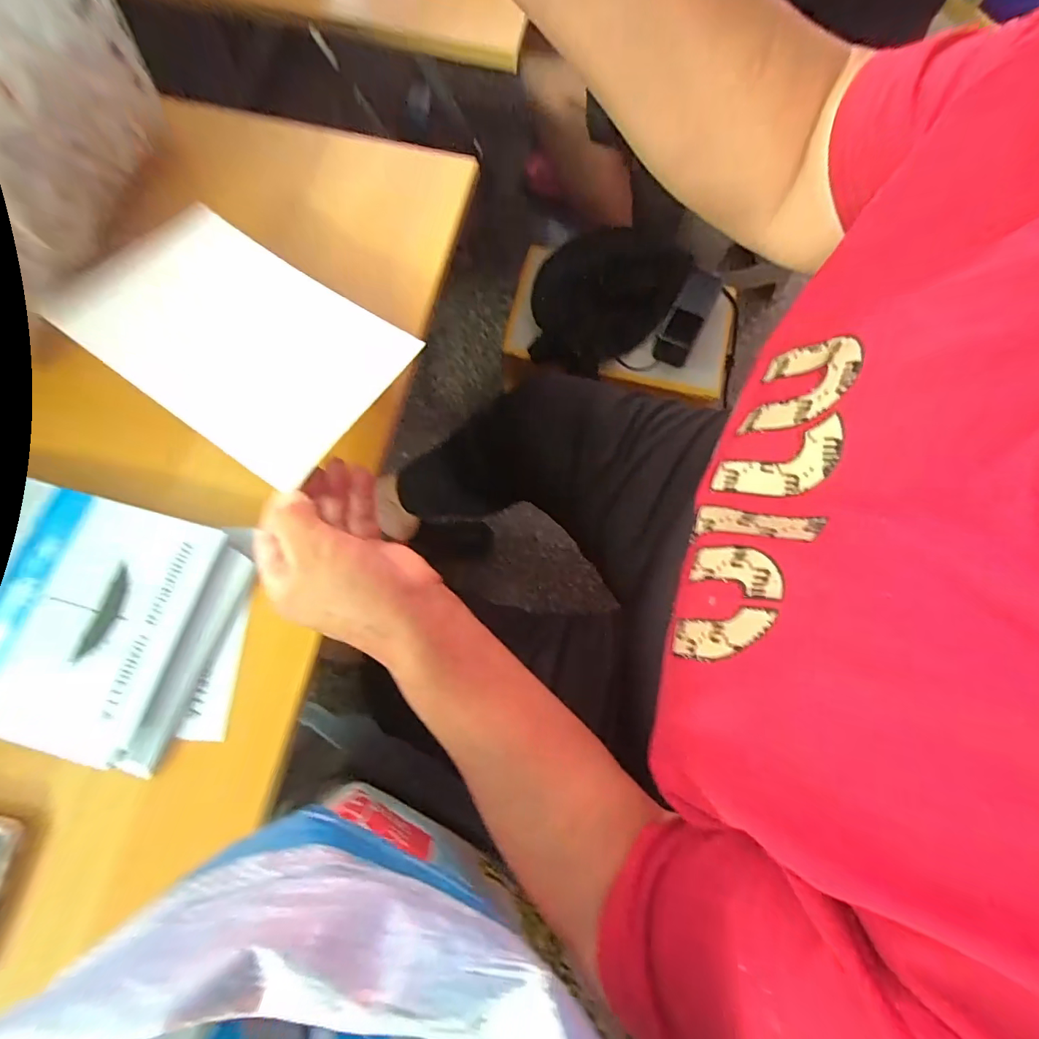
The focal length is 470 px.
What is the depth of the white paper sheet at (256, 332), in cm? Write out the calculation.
Endpoints: (122, 249), (358, 421)
True span ≈ 17.3 cm
Span in the image = sqrt((358 - 122)^2 + (421 - 249)^2) = 292 px
Depth = focal length * true span / span in the image = 470 * 17.3 / 292 = 27.8 cm
